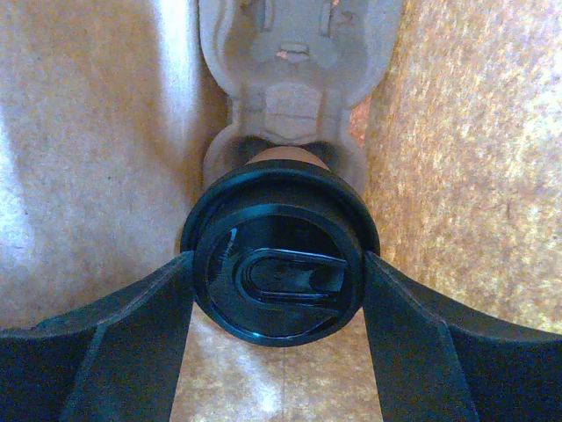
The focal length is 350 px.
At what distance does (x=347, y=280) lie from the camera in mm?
129

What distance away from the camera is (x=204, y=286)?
0.126 m
